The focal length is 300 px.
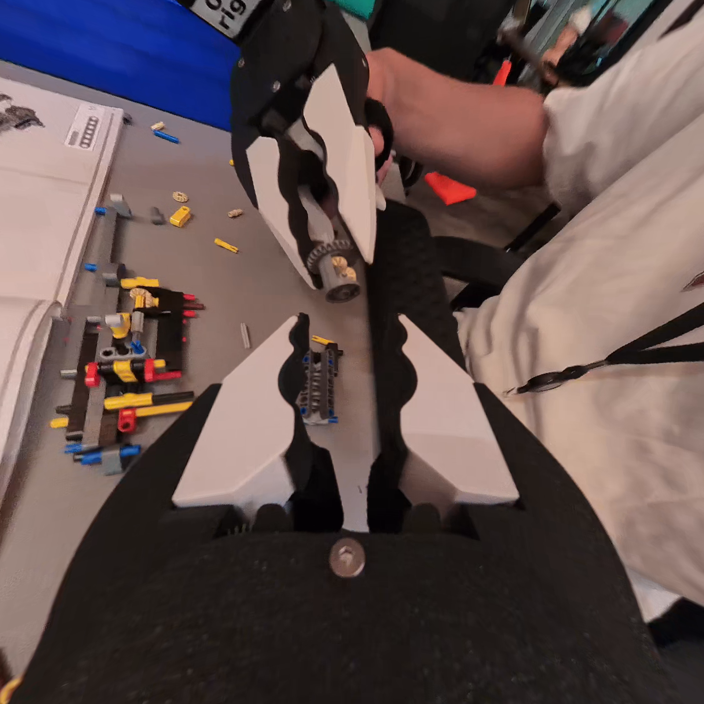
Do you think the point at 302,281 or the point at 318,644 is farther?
the point at 302,281

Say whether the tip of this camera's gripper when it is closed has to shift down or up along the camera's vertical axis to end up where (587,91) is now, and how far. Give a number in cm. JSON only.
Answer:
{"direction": "up", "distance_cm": 23.8}

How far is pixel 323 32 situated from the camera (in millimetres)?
155

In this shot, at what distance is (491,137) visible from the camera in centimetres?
30.3

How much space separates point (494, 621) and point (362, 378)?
22.5cm

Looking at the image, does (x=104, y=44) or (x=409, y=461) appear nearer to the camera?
(x=409, y=461)

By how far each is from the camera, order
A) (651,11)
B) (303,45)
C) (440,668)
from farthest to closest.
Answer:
1. (651,11)
2. (303,45)
3. (440,668)

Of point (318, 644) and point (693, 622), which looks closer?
point (318, 644)

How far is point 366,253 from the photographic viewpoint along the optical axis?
149 millimetres

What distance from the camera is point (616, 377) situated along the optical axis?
0.814 ft

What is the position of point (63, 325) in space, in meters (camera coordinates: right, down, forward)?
(-0.194, -0.018, 0.199)

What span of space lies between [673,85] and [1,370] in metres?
0.521

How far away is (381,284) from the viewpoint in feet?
1.018

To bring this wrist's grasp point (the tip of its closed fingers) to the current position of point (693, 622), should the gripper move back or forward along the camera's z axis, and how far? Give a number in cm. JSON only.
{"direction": "forward", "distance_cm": 14.7}

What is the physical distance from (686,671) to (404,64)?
1.913 ft

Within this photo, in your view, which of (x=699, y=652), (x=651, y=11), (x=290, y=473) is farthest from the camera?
(x=651, y=11)

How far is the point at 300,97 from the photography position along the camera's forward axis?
0.567ft

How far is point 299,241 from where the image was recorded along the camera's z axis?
0.538ft

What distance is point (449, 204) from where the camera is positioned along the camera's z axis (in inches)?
82.18

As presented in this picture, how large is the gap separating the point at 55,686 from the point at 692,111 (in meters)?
0.450

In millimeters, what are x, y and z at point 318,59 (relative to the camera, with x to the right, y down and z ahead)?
(-18, -155, 157)

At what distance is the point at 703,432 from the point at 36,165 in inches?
21.70

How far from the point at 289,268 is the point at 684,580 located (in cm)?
39.0

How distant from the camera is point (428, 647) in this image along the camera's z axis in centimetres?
4.1

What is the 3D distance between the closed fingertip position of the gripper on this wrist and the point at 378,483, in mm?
133

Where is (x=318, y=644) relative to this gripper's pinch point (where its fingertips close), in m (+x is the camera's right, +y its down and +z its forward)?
(-0.005, 0.055, -0.112)

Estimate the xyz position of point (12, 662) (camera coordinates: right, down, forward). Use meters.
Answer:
(-0.146, 0.133, 0.127)
